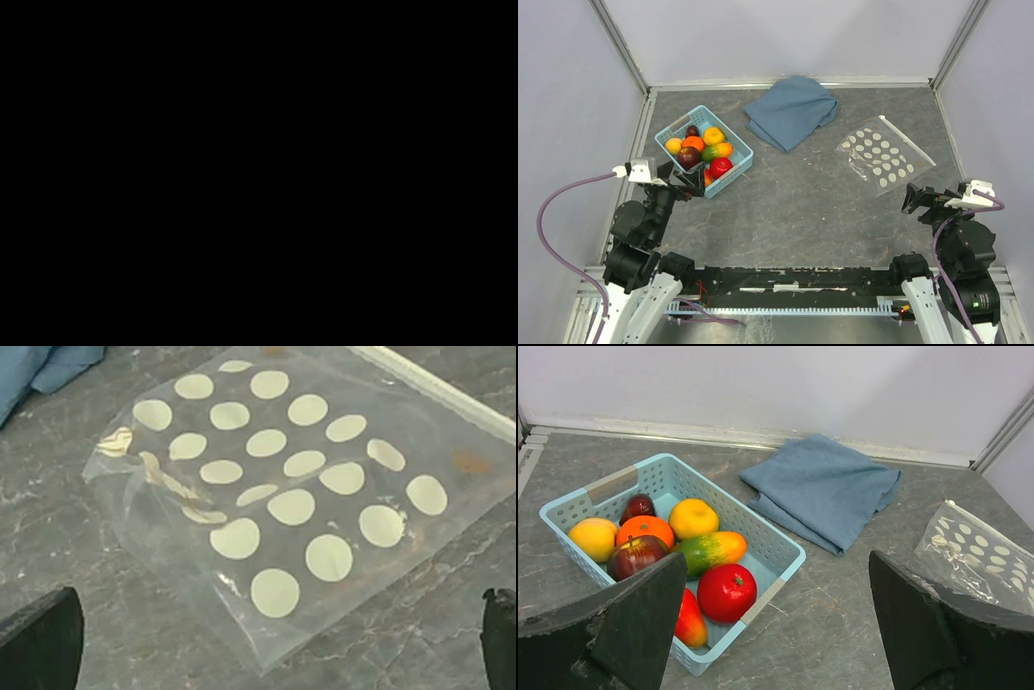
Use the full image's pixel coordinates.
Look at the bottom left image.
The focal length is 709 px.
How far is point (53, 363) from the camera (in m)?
0.60
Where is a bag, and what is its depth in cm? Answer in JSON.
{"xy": [279, 625], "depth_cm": 44.9}
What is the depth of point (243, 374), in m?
0.57
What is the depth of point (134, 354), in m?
0.61
